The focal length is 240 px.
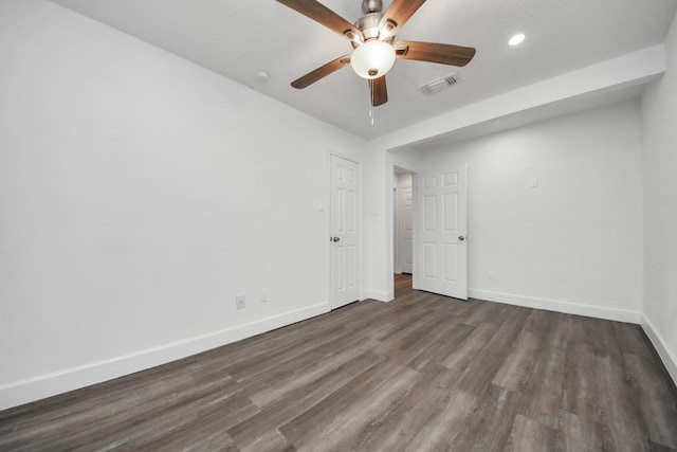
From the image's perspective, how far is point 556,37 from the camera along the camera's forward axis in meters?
1.90

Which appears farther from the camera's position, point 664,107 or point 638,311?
point 638,311

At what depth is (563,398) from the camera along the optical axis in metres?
1.58

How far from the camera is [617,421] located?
1388mm

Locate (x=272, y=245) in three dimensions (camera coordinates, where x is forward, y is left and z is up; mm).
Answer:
(2760, 747, -215)

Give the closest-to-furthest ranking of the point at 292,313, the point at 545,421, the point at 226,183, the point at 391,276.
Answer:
the point at 545,421, the point at 226,183, the point at 292,313, the point at 391,276

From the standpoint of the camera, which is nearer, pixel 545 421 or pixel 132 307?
pixel 545 421

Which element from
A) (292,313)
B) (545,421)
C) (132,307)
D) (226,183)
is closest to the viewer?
(545,421)

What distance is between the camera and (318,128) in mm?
3275

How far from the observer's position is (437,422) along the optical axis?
1.39 meters

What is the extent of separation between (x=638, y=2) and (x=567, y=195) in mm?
2102

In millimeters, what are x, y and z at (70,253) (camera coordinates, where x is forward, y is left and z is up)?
(1680, 1845, -189)

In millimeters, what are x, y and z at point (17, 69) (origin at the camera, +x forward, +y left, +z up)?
(1541, 2026, 988)

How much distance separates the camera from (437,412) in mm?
1470

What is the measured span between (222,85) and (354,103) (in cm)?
140

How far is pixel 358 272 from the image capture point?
3799 millimetres

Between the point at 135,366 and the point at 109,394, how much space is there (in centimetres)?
24

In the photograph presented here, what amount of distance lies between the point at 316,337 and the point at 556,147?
3845 mm

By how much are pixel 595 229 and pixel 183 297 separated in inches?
181

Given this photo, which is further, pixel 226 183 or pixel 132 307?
pixel 226 183

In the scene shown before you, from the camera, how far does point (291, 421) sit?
4.60 feet

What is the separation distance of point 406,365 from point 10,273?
9.01 feet

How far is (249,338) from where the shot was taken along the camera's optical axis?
2500 mm
